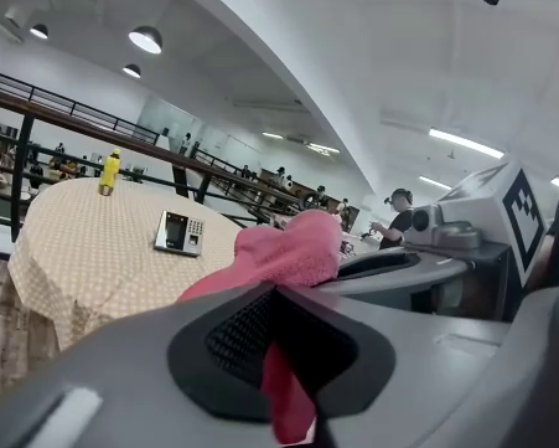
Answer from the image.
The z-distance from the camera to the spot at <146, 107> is 4.6 m.
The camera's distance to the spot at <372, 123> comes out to 3.6 m.
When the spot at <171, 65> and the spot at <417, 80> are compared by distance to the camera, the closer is the spot at <417, 80>.
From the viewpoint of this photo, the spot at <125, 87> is 3.7 m away.
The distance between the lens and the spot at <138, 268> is 0.4 m.
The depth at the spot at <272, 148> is 6.6 m.
